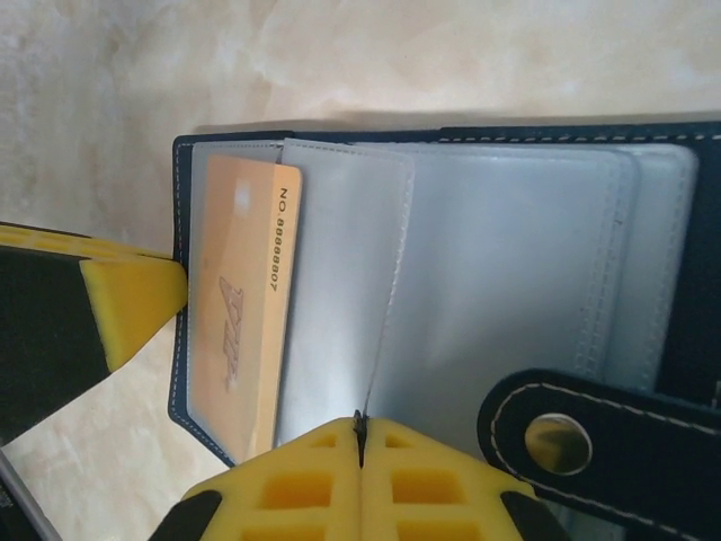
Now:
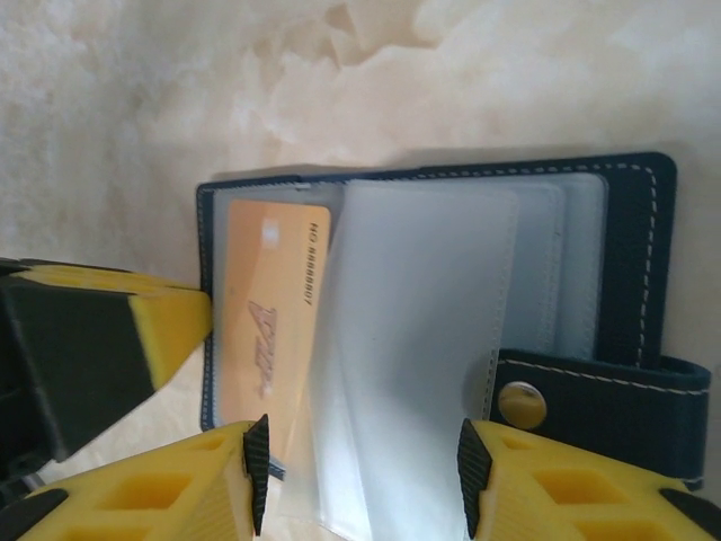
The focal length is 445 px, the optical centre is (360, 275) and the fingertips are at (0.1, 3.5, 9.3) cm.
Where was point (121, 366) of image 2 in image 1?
[73, 339]
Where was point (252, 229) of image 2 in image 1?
[226, 191]
